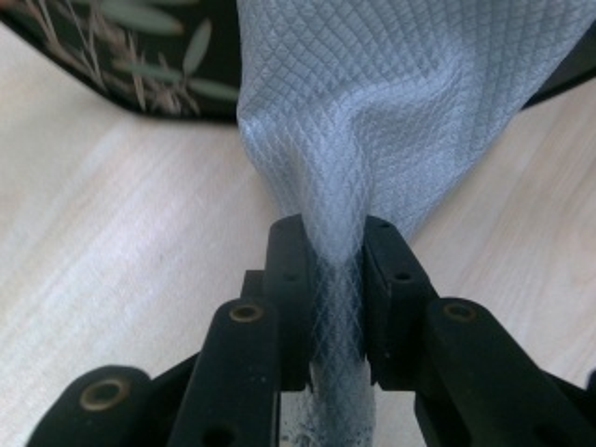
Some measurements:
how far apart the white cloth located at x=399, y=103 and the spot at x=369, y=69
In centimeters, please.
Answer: 1.0 cm.
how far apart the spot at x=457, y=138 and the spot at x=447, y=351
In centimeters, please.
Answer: 6.1 cm.
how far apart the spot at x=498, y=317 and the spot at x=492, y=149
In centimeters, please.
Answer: 6.3 cm.
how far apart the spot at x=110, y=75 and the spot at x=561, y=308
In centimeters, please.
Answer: 16.6 cm.
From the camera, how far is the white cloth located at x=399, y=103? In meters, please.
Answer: 0.090 m.
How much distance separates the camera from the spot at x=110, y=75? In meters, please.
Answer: 0.109 m.
